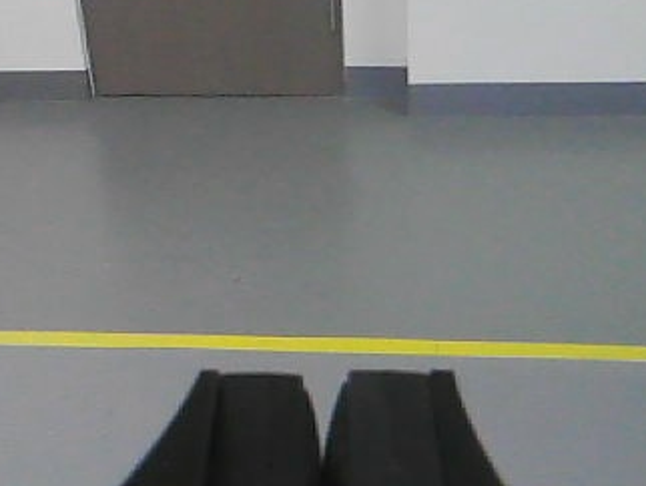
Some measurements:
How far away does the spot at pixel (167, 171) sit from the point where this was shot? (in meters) 2.84m
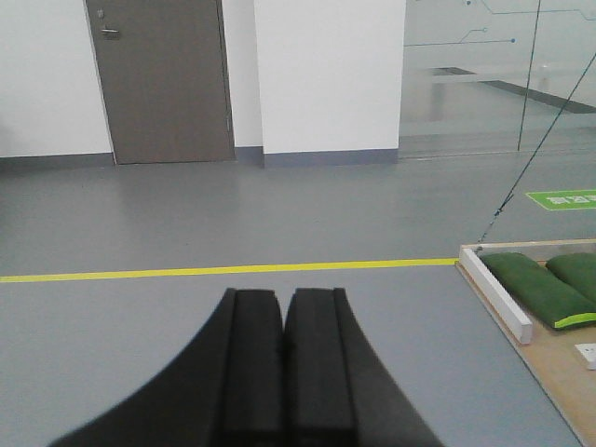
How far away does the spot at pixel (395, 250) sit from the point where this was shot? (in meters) 2.06m
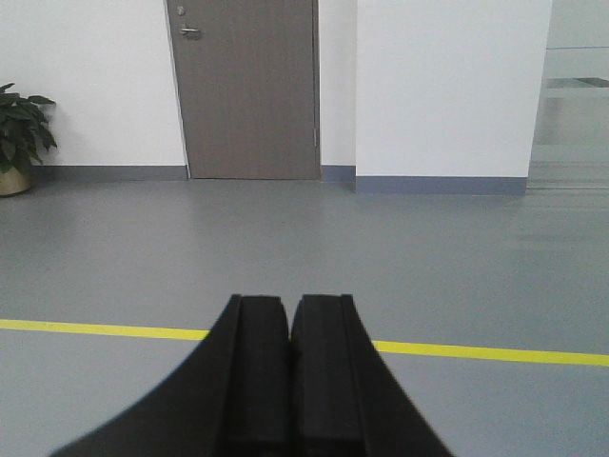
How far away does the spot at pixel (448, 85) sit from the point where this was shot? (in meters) 2.57m
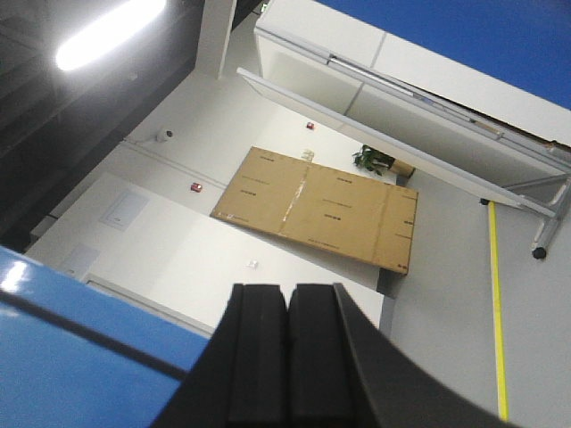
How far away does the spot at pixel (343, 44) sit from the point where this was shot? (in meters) 2.04m
